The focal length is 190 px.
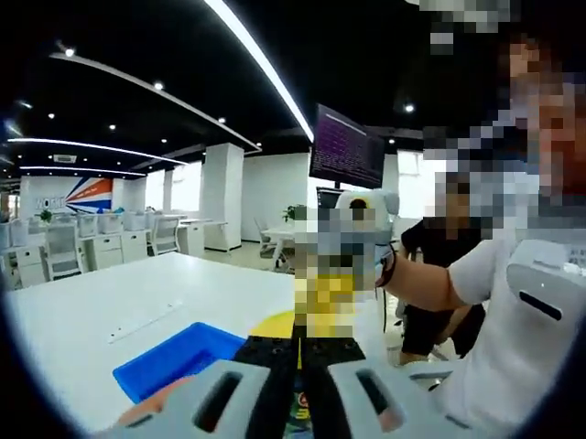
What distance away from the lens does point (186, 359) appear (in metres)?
0.25

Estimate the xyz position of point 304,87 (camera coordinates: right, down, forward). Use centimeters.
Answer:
(7.4, -198.5, 231.9)

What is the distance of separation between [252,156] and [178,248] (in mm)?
3644

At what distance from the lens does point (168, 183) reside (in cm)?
529.1

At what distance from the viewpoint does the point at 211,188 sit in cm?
422.5

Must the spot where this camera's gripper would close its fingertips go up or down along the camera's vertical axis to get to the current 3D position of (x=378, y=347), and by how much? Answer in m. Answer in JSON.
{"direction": "down", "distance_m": 0.231}

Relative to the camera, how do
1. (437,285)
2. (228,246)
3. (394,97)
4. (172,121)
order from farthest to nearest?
1. (228,246)
2. (172,121)
3. (394,97)
4. (437,285)

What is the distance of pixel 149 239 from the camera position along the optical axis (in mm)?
2051

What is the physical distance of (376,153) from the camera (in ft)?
3.50

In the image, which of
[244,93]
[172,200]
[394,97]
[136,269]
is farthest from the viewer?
[172,200]

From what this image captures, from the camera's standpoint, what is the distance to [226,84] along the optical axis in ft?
7.21

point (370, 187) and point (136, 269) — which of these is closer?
point (136, 269)

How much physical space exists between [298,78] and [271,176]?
10.480 feet

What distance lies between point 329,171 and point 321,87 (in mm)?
2243

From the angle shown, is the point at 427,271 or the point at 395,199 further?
the point at 427,271

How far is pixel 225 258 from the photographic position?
357.1 cm

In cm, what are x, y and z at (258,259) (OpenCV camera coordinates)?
(-79.5, 71.1, 367.1)

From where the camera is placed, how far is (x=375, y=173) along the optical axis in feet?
3.59

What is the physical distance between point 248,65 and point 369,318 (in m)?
2.84

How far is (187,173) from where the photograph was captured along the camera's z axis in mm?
5153

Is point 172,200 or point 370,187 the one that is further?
point 172,200

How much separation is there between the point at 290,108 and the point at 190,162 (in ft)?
13.56

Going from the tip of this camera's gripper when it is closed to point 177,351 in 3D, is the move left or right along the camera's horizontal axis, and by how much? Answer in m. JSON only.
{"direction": "left", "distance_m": 0.216}

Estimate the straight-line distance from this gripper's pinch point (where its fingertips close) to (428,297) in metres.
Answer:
0.32

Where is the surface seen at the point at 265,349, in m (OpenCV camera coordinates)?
(-0.013, 0.051, 0.065)

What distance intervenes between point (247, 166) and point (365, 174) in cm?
481.9

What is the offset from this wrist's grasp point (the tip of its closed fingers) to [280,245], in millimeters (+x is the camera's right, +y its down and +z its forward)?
(-229, 230, 2249)
